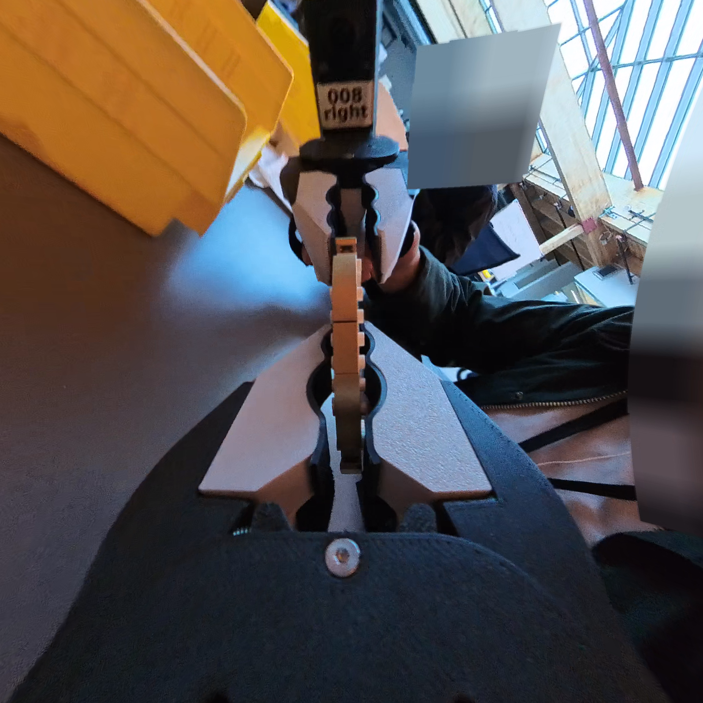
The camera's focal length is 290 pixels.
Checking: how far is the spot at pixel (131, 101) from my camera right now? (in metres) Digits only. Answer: 0.13
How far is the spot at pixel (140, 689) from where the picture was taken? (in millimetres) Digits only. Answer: 38
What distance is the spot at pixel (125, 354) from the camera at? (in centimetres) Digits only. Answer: 14
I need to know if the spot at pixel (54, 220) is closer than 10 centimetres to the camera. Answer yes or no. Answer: no
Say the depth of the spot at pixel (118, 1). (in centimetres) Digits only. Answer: 11
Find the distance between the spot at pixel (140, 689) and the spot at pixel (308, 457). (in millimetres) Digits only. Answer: 41
